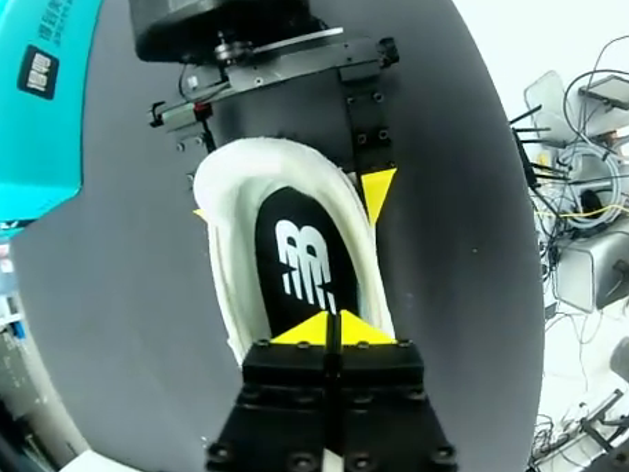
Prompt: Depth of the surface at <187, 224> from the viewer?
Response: about 22.1 centimetres

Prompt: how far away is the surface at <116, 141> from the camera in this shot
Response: about 22.8 centimetres

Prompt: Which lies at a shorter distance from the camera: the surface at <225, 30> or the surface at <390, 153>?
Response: the surface at <225, 30>

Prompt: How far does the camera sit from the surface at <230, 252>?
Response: about 13.4 centimetres

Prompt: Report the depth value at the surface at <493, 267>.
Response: about 19.2 centimetres

